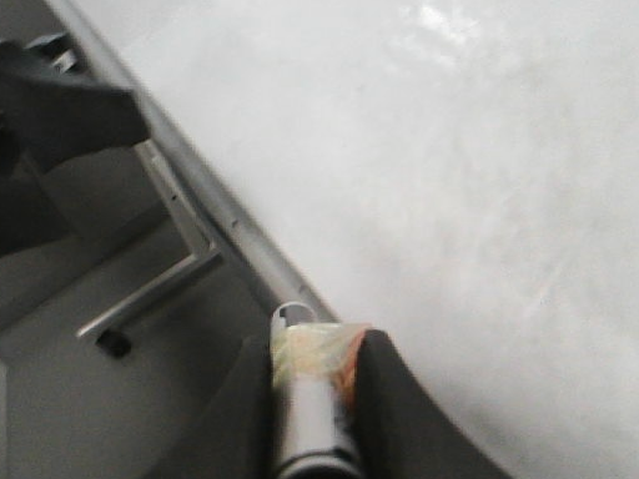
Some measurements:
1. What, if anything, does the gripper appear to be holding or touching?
The gripper appears to be holding a pale, orange-tinted object whose exact identity is unclear.
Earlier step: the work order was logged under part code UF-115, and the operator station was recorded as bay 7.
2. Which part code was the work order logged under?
UF-115
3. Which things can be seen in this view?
In view are a pale tabletop with a narrow edge, metal support bars, a grey floor, a blurry dark object, part of the gripper, and a pale, orange-tinted object near it.
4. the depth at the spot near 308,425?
~94 mm
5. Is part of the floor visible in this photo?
Yes, part of the floor is visible.
